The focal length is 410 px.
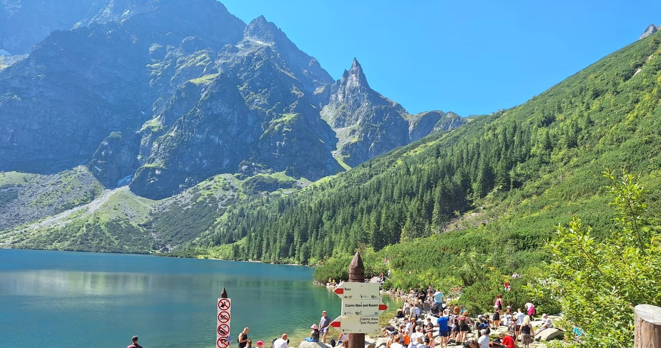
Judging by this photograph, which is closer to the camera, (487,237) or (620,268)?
(620,268)

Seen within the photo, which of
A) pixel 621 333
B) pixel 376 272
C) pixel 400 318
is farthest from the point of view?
pixel 376 272

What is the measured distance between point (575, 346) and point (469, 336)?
19191 mm

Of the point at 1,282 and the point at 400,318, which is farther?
the point at 1,282

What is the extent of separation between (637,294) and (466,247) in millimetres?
57106

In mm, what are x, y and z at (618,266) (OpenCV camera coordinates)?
(5866, 1885, 8250)

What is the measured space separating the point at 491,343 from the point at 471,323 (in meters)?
8.05

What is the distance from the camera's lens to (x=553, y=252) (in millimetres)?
9352

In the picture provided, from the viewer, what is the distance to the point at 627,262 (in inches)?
322

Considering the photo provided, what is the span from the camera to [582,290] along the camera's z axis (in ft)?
27.0

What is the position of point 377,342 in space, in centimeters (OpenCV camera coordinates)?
(318, 1135, 2731)

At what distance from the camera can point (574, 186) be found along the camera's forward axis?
250ft

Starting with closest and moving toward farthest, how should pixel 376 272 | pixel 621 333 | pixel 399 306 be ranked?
pixel 621 333, pixel 399 306, pixel 376 272

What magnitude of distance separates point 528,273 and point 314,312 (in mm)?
24078

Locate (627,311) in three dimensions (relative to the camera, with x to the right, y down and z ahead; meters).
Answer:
(5.54, 2.56, 7.55)

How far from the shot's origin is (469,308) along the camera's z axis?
34.8 metres

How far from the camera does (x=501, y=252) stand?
5241 cm

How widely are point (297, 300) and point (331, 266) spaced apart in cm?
2202

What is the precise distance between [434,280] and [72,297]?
52.2 m

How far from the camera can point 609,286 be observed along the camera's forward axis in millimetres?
8258

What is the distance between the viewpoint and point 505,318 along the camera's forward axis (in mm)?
26859

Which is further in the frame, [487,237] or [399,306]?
[487,237]

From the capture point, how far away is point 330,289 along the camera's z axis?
7131cm
